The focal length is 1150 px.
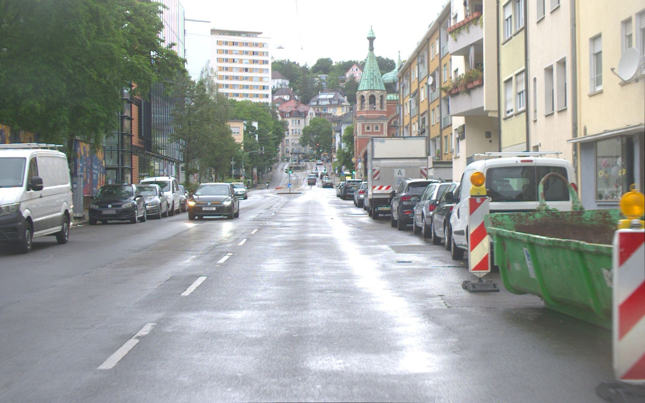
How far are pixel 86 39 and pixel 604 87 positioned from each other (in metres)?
18.8

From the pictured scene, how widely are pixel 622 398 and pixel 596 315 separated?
479 cm

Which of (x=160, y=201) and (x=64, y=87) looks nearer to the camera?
(x=64, y=87)

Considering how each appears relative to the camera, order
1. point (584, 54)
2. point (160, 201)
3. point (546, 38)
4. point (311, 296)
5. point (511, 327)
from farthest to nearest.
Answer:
1. point (160, 201)
2. point (546, 38)
3. point (584, 54)
4. point (311, 296)
5. point (511, 327)

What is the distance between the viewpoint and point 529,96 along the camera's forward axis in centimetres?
4217

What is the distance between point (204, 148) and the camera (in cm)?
7722

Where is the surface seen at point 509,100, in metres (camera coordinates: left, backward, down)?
(-7.41, -45.10, -3.76)

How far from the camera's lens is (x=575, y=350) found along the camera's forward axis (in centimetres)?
992

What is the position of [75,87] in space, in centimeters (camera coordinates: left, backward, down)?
(880, -4144, -392)

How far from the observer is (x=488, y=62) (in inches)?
2186

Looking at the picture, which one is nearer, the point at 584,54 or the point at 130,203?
the point at 584,54

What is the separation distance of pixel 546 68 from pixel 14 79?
1844cm

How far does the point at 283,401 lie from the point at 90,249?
17656mm

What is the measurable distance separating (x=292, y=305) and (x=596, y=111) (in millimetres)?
20048

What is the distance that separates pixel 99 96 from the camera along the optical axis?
43129 millimetres

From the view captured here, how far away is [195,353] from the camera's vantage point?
9.63 m

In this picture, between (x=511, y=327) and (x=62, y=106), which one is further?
(x=62, y=106)

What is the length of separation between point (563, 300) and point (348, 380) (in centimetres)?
477

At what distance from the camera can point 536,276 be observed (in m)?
12.9

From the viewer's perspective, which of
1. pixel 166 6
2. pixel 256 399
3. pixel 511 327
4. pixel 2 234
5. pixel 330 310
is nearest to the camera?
pixel 256 399

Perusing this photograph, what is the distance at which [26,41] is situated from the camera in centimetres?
4209

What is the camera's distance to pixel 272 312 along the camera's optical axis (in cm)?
1275

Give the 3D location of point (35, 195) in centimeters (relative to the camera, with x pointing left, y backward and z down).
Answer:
(614, -2478, -4)
